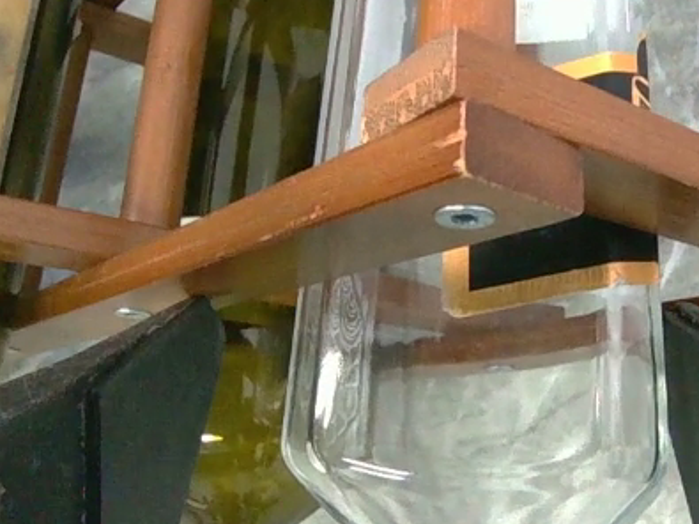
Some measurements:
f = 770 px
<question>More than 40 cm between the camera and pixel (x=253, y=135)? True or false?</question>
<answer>False.</answer>
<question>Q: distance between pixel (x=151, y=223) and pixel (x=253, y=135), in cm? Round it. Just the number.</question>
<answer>5</answer>
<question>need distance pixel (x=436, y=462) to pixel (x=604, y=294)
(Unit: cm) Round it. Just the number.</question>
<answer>4</answer>
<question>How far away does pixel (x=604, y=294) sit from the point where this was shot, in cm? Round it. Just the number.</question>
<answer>12</answer>
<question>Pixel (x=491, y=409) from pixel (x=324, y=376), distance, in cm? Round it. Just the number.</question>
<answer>3</answer>
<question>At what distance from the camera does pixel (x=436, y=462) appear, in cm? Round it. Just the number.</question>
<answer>13</answer>
